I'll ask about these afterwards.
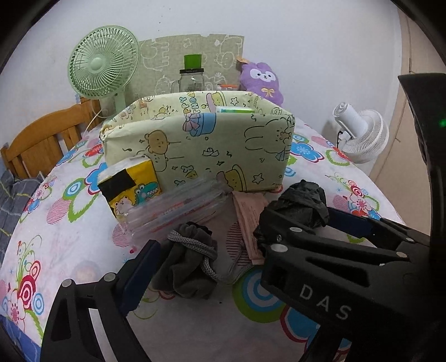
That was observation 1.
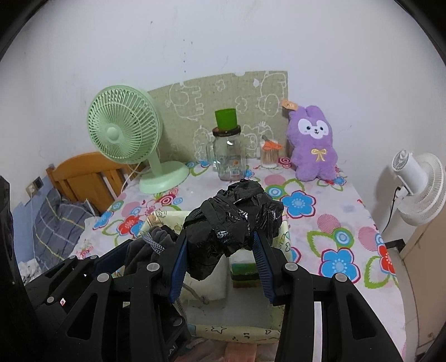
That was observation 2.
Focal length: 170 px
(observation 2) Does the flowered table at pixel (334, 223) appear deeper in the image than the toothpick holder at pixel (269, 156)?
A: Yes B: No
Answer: B
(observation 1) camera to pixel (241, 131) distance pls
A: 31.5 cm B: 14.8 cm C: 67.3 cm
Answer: B
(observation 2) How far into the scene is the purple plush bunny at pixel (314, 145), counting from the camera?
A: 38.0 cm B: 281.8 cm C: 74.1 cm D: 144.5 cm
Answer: A
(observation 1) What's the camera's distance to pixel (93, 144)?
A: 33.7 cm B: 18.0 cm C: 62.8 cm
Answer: A
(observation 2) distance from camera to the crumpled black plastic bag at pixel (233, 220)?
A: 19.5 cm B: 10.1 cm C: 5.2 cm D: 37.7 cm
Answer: B
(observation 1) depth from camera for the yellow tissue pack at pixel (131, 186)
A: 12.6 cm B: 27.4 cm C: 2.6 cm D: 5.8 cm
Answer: A
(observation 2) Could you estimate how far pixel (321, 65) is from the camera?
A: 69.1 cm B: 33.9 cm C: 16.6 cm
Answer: B
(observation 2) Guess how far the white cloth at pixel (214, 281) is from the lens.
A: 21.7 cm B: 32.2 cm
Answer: A
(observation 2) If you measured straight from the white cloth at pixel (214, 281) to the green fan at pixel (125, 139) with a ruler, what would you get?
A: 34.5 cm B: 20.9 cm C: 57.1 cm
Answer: A
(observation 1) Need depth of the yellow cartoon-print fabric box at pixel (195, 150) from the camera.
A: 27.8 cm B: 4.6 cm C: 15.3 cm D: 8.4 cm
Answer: C
